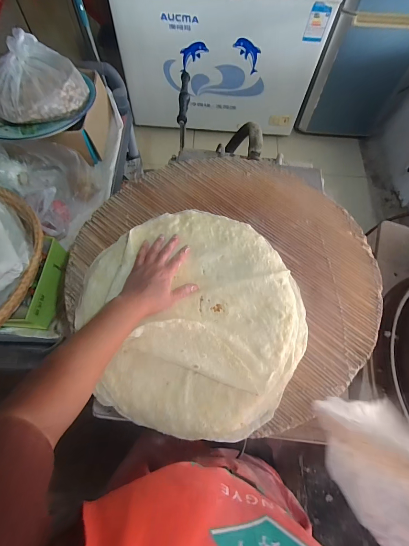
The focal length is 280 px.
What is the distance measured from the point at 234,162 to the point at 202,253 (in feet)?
0.97

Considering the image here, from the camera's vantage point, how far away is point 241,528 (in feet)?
0.84

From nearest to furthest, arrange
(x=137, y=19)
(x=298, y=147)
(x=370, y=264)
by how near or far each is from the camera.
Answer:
(x=370, y=264), (x=137, y=19), (x=298, y=147)

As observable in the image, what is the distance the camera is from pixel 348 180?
2165mm

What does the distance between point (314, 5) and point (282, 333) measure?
1721mm

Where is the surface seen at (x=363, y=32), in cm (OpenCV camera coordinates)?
(85.9, -130.2, 151.0)

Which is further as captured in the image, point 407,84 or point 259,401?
point 407,84

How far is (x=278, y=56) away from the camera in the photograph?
159.7 cm

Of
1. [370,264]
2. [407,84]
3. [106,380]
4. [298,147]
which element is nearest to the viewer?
[106,380]

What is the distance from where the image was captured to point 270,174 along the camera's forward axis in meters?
0.70

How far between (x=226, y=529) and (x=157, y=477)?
8.0 cm

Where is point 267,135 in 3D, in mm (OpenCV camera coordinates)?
(479, -1050, 2137)

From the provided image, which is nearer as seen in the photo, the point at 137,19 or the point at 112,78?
the point at 112,78

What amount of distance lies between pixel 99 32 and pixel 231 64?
3.194 ft

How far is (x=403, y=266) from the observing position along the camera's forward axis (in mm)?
915

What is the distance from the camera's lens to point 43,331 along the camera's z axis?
724 millimetres

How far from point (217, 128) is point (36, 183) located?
1.51 metres

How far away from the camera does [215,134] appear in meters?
2.12

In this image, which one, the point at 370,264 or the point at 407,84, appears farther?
the point at 407,84

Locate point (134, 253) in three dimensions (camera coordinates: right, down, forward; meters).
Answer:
(-0.139, -0.038, 0.558)

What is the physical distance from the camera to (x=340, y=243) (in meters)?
0.64

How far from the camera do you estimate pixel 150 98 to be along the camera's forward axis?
1792 millimetres

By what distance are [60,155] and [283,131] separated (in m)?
1.74
